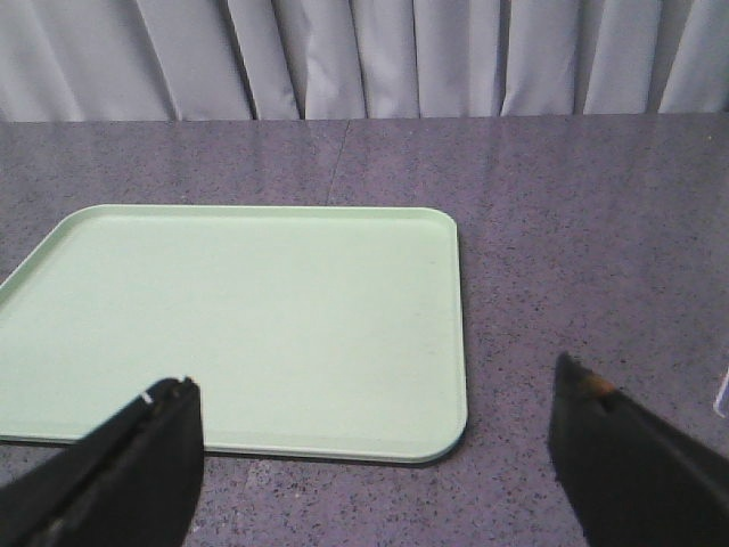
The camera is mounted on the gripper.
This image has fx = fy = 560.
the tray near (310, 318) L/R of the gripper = left
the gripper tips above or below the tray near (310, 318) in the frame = below
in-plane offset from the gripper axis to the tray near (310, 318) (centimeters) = 4.4 left, then 12.1 down
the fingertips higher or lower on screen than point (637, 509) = higher
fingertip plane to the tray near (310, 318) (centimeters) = 28.7
